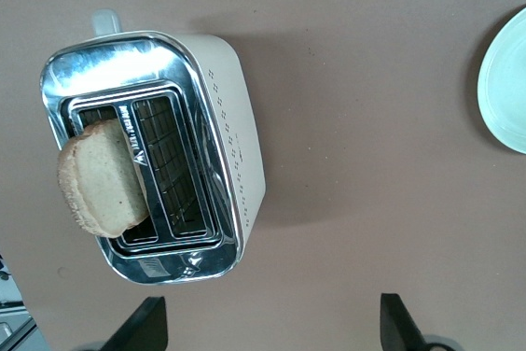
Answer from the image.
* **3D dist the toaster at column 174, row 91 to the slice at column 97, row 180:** 0.11 m
